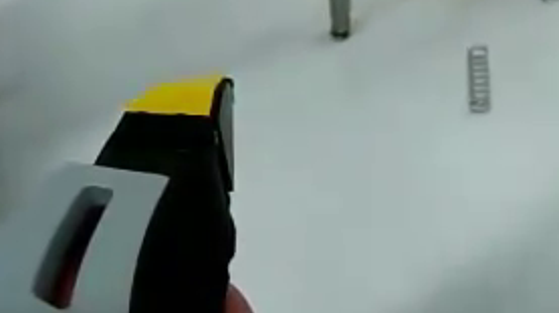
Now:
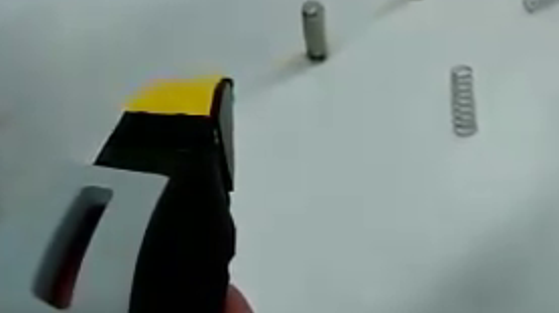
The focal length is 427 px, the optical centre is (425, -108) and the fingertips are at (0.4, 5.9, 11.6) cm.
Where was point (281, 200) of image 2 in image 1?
[299, 177]
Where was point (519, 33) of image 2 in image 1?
[534, 21]
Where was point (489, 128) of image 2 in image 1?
[503, 108]
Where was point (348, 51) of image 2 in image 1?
[370, 30]
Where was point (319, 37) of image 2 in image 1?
[345, 14]
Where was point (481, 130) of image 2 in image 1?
[495, 108]
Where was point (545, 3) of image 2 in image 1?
out of view
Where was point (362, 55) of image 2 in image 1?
[384, 34]
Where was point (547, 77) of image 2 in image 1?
out of view
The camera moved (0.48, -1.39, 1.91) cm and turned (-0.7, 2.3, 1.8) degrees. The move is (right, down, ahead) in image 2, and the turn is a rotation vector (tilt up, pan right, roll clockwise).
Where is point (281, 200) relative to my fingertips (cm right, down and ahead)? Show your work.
In image 1: (299, 177)
Lens distortion: too large to triangulate
Depth ≈ 19.9 cm
Right of the camera ≈ -8.7 cm
Down from the camera ≈ 18.7 cm
Offset = (right, down, depth) - fingertips = (-8.7, 18.7, 19.9) - (0.4, 5.9, 11.6) = (-9.1, 12.8, 8.3) cm
Would the fingertips close on that exact spot? no
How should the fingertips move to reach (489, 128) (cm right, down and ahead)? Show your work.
In image 1: (503, 108)
Lens distortion: too large to triangulate
Depth ≈ 25.7 cm
Right of the camera ≈ 4.4 cm
Down from the camera ≈ 16.1 cm
Offset = (right, down, depth) - fingertips = (4.4, 16.1, 25.7) - (0.4, 5.9, 11.6) = (4.0, 10.2, 14.1) cm
Would the fingertips close on that exact spot? no
